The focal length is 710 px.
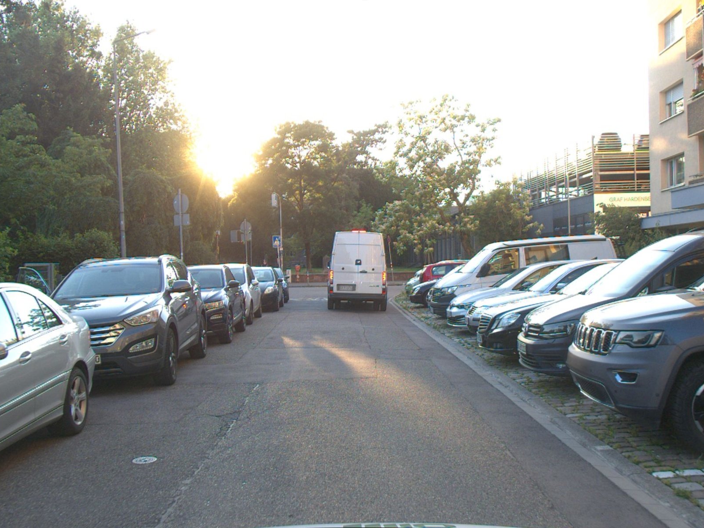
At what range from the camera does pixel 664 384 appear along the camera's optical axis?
566 cm

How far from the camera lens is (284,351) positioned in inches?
485

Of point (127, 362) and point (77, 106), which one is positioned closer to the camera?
point (127, 362)

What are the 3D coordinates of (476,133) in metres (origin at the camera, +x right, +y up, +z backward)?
(8.94, 8.91, -50.91)

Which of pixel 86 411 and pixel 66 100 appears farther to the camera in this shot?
pixel 66 100

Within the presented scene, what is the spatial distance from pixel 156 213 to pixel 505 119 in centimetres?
2812

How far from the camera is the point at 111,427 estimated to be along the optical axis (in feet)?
22.9

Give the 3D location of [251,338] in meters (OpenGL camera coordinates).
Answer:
(-2.12, -1.49, -15.04)

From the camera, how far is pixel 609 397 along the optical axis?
6209mm

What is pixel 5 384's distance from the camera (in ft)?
16.9

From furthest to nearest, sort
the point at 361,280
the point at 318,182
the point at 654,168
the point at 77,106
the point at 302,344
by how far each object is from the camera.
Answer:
1. the point at 318,182
2. the point at 77,106
3. the point at 654,168
4. the point at 361,280
5. the point at 302,344

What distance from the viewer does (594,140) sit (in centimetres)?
5134

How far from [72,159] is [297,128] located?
161 ft

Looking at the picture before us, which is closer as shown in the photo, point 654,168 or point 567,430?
point 567,430

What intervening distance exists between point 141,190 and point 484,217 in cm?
3634

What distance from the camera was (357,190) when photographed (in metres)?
76.1

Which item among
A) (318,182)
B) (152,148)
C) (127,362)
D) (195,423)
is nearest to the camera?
(195,423)

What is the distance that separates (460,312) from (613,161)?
45026 mm

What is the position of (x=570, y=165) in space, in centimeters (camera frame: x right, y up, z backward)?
(1745, 748, -5651)

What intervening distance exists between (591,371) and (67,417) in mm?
4782

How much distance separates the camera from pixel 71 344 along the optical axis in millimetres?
6569

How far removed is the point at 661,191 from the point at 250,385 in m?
26.2

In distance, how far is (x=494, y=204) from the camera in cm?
5366
